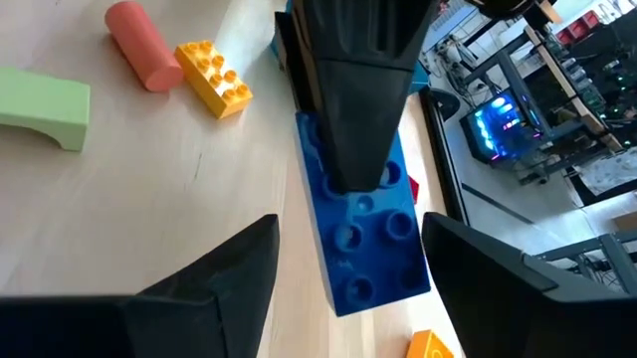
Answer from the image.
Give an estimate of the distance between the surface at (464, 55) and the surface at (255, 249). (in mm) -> 4629 millimeters
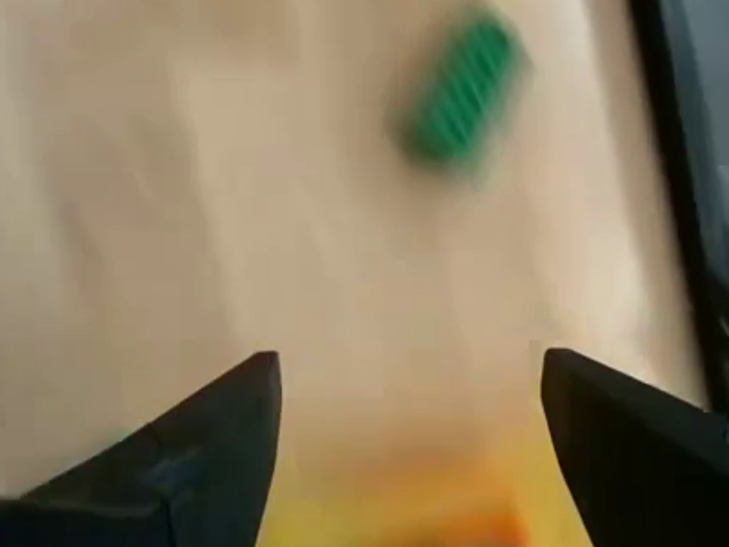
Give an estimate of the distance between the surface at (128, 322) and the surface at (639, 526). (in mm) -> 159 millimeters
